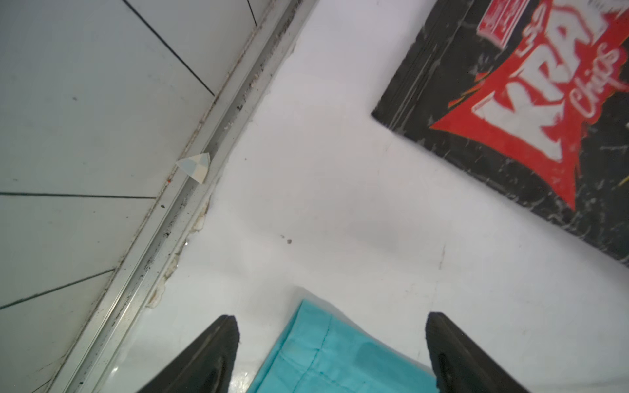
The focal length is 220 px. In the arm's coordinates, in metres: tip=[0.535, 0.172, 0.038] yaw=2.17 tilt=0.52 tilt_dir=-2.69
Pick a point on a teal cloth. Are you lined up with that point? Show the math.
Teal cloth: pixel (324, 358)
Where the gripper would land: (318, 300)
Error right in the image ~ 0.003 m
Error up in the image ~ -0.027 m
Image right, in the arm's axes = (cos(yaw), sin(yaw)) = (cos(2.17), sin(2.17)) = (-0.564, 0.826)
Image up, in the arm's axes = (-sin(yaw), cos(yaw)) = (-0.826, -0.564)
Move = error right * image right + error up * image up = 0.003 * (-0.564, 0.826) + (-0.027) * (-0.826, -0.564) = (0.021, 0.018) m
New position = tip + move = (0.535, 0.172) + (0.021, 0.018) = (0.556, 0.190) m
Length of the move = sqrt(0.021**2 + 0.018**2) = 0.028 m
Lined up (within 0.02 m)? 0.028 >= 0.02, so no
